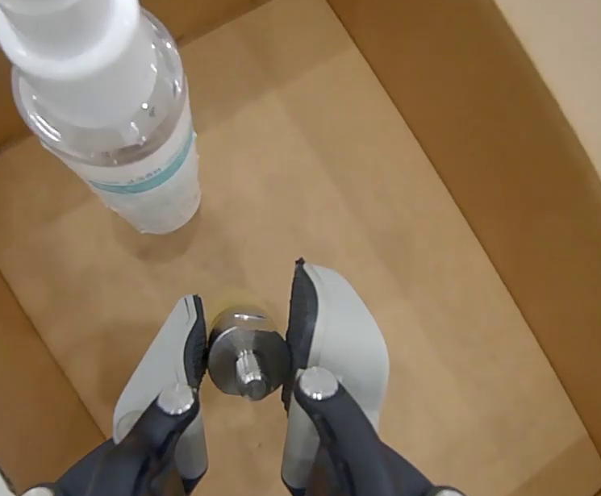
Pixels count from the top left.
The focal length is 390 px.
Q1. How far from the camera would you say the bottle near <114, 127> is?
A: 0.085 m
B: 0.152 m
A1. A

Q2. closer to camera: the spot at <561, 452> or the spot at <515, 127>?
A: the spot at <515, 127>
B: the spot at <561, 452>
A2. A

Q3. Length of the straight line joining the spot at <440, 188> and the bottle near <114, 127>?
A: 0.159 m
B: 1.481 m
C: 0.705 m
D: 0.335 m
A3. A

